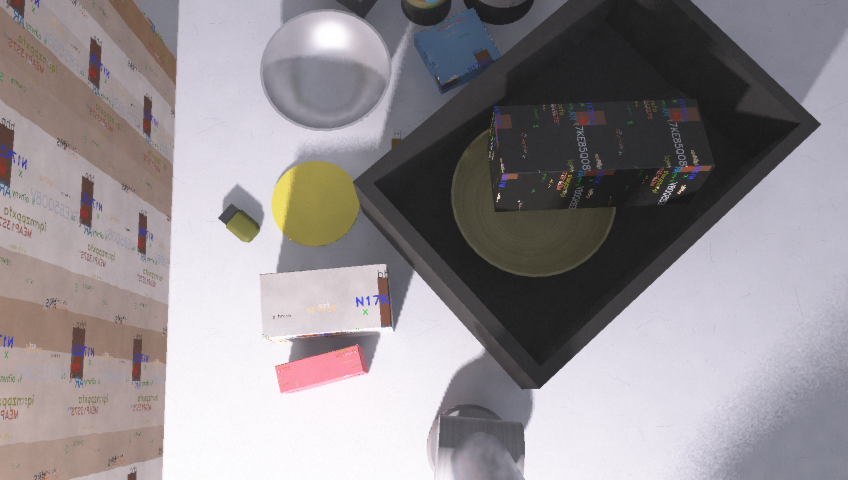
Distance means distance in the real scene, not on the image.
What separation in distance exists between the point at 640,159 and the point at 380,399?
1.183 ft

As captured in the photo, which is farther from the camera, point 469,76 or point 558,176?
point 469,76

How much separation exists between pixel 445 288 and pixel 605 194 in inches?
7.24

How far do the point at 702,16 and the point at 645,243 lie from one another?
243 millimetres

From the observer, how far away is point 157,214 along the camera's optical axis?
4.617 feet

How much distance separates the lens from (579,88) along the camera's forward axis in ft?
2.767

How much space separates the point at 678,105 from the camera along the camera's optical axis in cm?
71.2

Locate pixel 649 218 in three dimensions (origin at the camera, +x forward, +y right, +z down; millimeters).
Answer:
(812, 251, -24)

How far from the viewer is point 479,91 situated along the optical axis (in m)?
0.717

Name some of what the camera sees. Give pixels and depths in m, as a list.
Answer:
- plug (240,223): 0.796 m
- box (321,369): 0.712 m

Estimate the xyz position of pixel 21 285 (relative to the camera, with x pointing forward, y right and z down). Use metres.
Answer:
(0.913, -0.504, 0.057)

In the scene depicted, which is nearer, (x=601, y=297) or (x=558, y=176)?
(x=558, y=176)

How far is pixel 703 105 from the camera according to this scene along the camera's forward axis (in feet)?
2.698

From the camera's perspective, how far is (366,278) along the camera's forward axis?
724 mm

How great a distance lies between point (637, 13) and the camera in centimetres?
80.1

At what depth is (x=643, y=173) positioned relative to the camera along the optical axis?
68.7 centimetres

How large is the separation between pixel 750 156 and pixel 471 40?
34.0cm

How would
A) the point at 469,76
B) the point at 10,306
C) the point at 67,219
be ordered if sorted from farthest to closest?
the point at 67,219
the point at 10,306
the point at 469,76
